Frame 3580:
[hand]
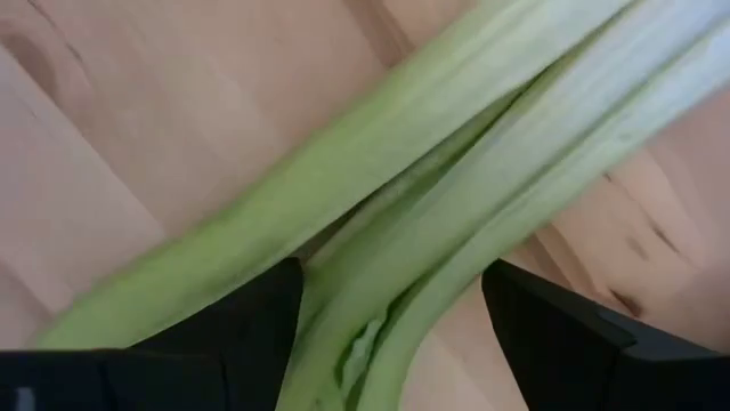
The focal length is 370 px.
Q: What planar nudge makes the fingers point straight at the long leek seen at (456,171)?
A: right: 1.4 cm, up: 3.0 cm
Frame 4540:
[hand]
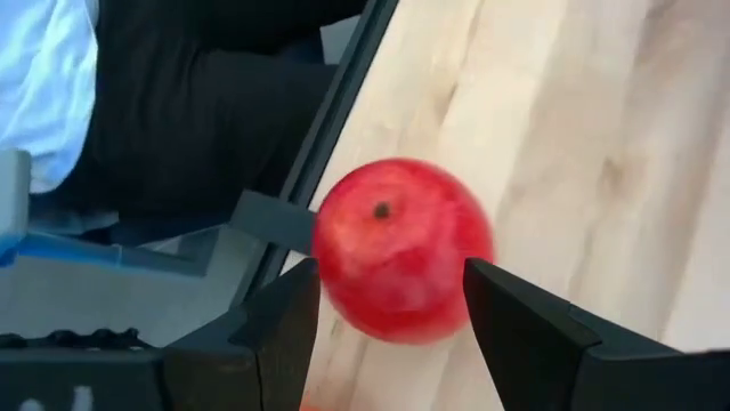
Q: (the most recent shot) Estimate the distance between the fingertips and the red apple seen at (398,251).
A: 2.4 cm
